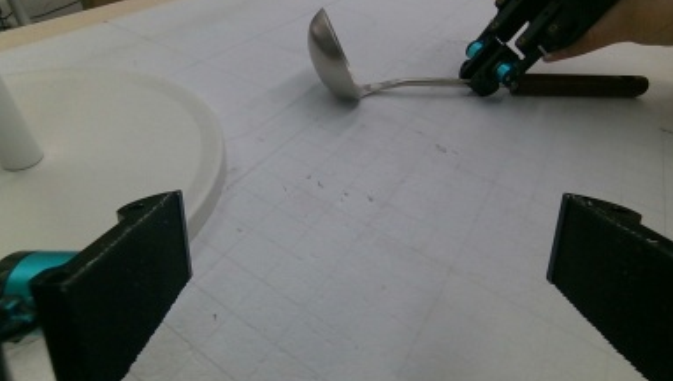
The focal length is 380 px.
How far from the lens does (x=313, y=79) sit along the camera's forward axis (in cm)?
31.5

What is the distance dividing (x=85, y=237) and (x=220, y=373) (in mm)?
90

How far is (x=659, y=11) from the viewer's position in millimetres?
264

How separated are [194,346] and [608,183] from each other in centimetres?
26.7

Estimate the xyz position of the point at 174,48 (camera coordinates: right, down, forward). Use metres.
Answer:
(-0.143, -0.126, 0.333)

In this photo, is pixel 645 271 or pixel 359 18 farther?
pixel 359 18

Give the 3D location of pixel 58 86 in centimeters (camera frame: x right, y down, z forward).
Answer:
(-18.8, -7.0, 25.2)

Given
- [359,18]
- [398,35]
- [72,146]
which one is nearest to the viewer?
[72,146]

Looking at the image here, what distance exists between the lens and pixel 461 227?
8.32 inches

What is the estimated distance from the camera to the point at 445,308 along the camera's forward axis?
6.85 inches

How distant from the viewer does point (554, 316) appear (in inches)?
6.94

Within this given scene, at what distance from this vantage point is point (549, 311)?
0.584ft

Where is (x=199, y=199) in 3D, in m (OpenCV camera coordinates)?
(-0.070, 0.004, 0.193)

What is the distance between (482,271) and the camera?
0.191m

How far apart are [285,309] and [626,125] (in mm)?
314

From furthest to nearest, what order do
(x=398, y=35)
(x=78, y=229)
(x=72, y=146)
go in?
(x=398, y=35), (x=72, y=146), (x=78, y=229)

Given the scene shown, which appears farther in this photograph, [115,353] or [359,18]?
[359,18]

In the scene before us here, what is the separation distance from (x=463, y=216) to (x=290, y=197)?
0.322ft

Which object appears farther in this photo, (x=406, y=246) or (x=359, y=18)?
(x=359, y=18)

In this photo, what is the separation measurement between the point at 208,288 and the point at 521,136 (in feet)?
0.790

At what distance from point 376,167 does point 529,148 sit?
11.9 centimetres

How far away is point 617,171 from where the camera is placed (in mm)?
265

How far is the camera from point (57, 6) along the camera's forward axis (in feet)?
6.078
